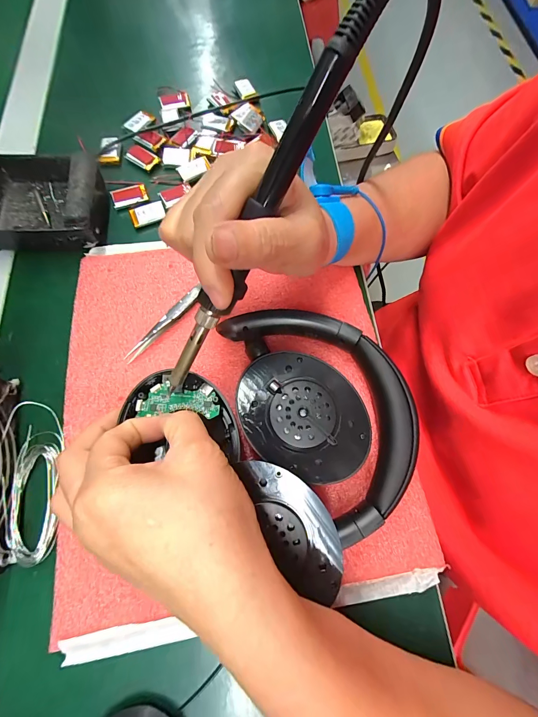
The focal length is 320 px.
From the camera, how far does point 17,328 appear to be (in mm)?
256

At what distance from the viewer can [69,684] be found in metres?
0.184

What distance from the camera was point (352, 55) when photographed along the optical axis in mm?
122

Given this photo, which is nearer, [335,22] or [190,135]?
[190,135]

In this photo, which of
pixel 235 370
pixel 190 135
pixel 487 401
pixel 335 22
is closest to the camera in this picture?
pixel 487 401

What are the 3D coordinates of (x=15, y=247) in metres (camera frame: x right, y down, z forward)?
(-0.210, -0.092, 0.267)

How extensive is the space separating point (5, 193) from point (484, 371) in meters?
0.412

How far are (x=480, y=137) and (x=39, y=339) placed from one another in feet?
1.206

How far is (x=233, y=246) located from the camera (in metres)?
0.131

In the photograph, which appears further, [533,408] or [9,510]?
[9,510]

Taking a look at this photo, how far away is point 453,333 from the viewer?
8.84 inches

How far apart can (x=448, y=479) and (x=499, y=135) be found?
238 millimetres

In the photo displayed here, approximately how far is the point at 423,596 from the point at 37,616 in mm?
234

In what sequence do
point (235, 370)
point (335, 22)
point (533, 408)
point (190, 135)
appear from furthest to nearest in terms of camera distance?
point (335, 22)
point (190, 135)
point (235, 370)
point (533, 408)

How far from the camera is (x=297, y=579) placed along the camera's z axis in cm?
16.8

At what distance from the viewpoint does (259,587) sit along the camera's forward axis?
128mm

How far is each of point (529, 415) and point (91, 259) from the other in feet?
1.061

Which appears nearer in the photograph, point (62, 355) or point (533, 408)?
point (533, 408)

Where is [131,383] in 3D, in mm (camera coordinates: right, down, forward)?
(-100, 18, 234)

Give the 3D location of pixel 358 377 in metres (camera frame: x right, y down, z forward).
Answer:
(0.067, 0.014, 0.240)

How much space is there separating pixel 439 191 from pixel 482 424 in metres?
0.192

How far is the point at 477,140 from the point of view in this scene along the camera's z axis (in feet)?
0.762

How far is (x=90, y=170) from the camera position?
271 mm
